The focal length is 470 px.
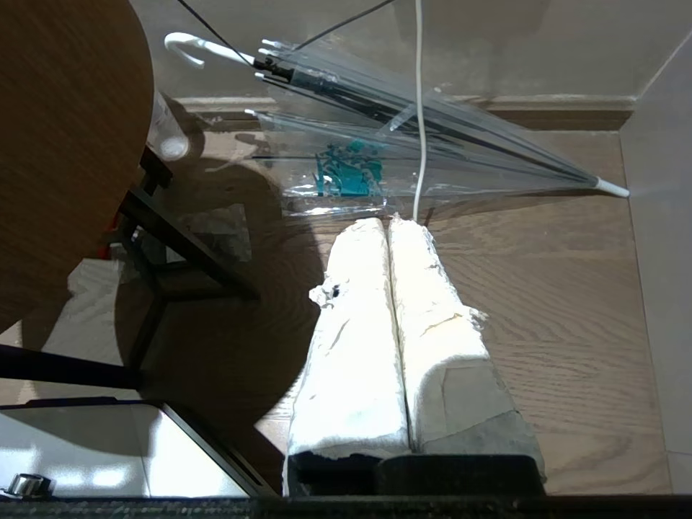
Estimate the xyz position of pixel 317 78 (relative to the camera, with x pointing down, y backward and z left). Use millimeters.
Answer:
(-245, -626, 39)

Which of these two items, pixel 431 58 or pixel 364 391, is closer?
pixel 364 391

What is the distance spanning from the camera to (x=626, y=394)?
0.705 m

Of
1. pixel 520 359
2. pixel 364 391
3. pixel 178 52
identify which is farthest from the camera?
pixel 520 359

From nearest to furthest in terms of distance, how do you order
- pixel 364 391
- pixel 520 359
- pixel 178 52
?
pixel 364 391 < pixel 178 52 < pixel 520 359

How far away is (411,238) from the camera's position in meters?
0.103

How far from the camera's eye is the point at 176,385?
738mm

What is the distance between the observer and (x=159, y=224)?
0.439 meters

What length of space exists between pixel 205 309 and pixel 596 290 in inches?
25.18

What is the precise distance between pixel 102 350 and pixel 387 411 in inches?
32.49

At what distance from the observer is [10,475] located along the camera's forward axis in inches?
17.78

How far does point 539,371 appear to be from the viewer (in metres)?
0.720

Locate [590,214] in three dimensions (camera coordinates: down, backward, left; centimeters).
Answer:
(-7.6, -77.3, -40.9)

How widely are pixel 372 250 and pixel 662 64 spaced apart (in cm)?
79.5

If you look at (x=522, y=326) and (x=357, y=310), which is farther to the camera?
(x=522, y=326)

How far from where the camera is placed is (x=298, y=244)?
789 mm

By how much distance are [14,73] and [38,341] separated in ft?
2.333

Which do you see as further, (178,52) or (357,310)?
(178,52)

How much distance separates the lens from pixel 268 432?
0.709 meters

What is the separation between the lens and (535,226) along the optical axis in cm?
77.5

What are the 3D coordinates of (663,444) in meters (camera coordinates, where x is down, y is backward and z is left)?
(0.276, -0.683, -0.474)

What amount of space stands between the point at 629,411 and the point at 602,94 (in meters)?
0.504

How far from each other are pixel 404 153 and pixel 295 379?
383 millimetres
